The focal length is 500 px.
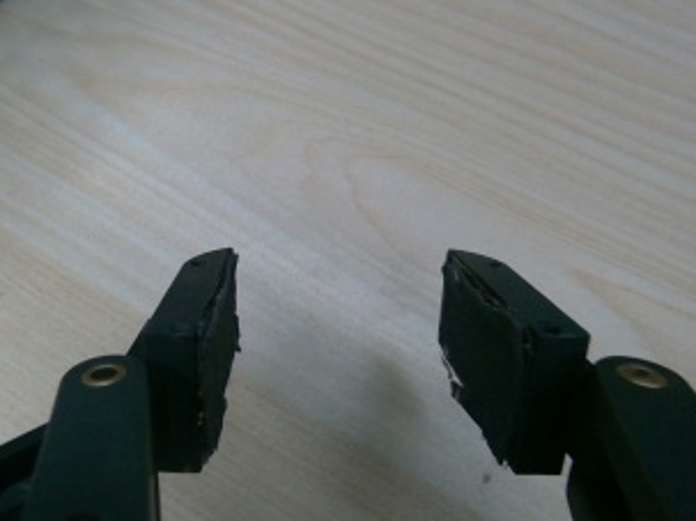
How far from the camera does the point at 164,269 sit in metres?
0.125

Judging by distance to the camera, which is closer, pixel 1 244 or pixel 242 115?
pixel 1 244

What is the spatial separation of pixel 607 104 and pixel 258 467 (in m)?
0.157

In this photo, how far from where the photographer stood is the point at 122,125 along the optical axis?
14.3 centimetres

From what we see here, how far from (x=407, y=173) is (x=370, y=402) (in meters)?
0.068

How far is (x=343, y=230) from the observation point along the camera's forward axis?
0.452 feet

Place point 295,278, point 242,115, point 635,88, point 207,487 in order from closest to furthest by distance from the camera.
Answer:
point 207,487, point 295,278, point 242,115, point 635,88

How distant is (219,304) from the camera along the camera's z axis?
7.7cm

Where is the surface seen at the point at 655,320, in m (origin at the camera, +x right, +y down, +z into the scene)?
(0.080, 0.016, 0.140)

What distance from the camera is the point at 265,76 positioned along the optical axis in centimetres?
15.8

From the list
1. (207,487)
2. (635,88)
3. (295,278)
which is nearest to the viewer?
(207,487)

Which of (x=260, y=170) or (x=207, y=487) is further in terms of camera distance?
(x=260, y=170)

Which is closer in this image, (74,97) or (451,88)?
(74,97)

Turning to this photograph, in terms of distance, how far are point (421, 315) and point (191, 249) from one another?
0.204 ft

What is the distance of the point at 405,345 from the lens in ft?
0.414

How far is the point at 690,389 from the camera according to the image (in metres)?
0.068

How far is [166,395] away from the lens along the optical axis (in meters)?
0.068

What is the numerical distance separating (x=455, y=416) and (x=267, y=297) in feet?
0.175

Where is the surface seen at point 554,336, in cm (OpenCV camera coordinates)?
(2.8, 1.0, 7.2)

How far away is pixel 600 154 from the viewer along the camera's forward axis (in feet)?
0.535

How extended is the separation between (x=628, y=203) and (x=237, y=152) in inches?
4.58

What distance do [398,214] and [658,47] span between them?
4.93 inches

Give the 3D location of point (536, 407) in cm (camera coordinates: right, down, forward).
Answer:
(2.6, 2.1, 7.4)
